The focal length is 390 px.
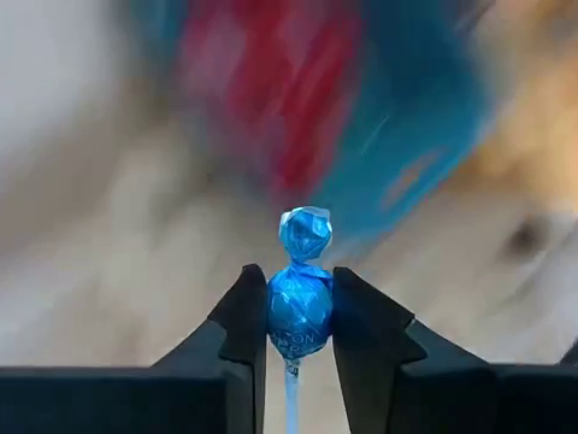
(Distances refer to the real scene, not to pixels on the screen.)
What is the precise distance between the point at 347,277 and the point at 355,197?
0.17 m

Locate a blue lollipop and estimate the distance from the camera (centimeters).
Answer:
(300, 300), 9.2 centimeters

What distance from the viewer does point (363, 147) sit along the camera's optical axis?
260mm

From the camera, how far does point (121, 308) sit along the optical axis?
213 mm

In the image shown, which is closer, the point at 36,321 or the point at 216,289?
the point at 36,321

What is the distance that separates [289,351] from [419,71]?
222 millimetres

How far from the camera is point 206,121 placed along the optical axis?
0.23 m

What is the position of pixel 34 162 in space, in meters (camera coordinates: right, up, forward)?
(-0.132, 0.028, 0.193)

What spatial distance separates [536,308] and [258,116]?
1.032ft

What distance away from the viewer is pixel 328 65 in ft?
0.80

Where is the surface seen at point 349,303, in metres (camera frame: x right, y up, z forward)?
(0.013, -0.018, 0.084)

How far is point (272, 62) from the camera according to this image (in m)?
0.23

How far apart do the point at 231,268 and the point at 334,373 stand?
4.26 inches

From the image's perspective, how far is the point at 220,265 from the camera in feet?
0.78

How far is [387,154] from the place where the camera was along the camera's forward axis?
264mm

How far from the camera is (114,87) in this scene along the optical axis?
0.21 meters

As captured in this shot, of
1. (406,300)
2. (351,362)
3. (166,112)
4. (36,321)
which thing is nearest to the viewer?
(351,362)

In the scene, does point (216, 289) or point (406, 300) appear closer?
point (216, 289)
